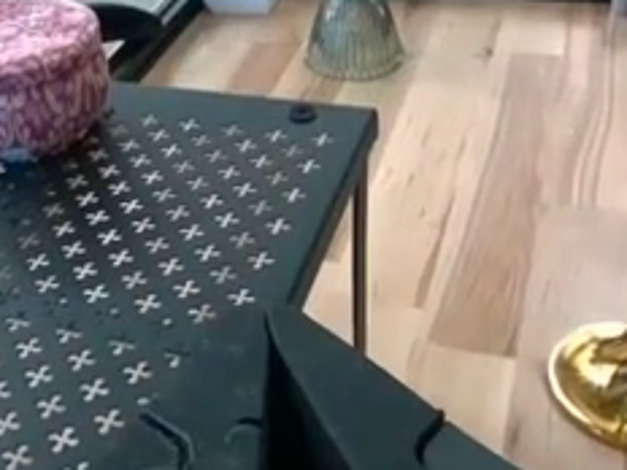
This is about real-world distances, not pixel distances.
Length of the straight line joining point 490,160 and point 309,252? Reply in plain English.

I'd say 0.302m.

Distance of point 490,160 from the lens? Reply in plain English.

It's 0.535m away.

Find the difference in distance from the camera, point 344,12 versus point 247,195. Reply in plain English.

Roughly 0.337m farther from the camera.

What depth would a depth sensor at the camera report for point 320,41? Reply in plain English.

Close to 0.625m.

distance camera point 309,252
Reply in plain English.

Point 309,252 sits about 0.256m away.

Please give distance of point 247,195 from point 41,363. Reply in plain English.

That's roughly 0.085m.

